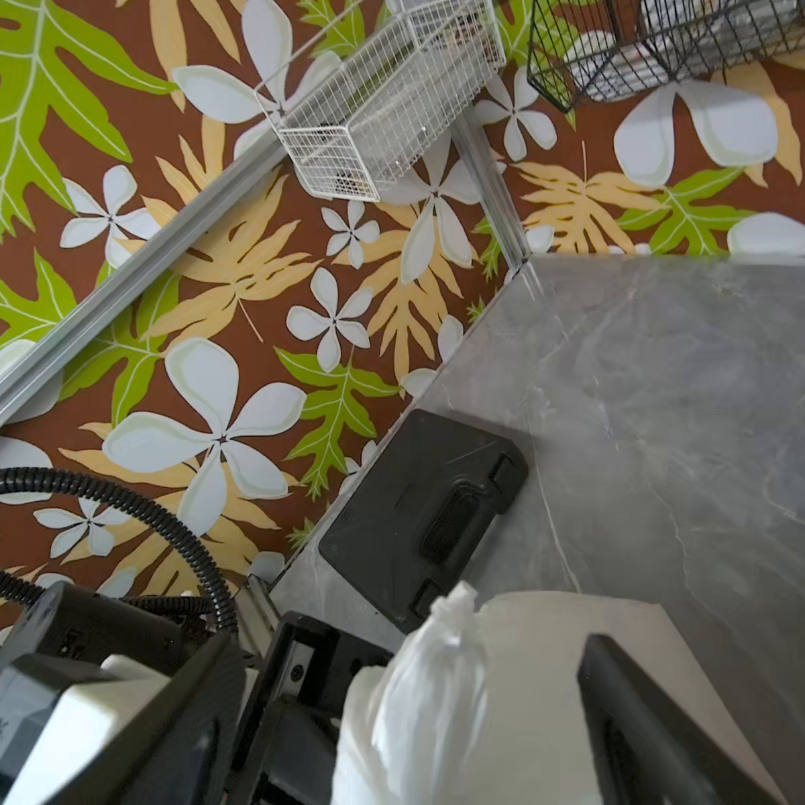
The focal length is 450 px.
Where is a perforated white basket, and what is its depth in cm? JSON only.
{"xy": [354, 135], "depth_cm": 47.0}
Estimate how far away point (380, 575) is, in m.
0.512
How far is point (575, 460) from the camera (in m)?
0.541
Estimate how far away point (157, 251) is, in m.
0.520
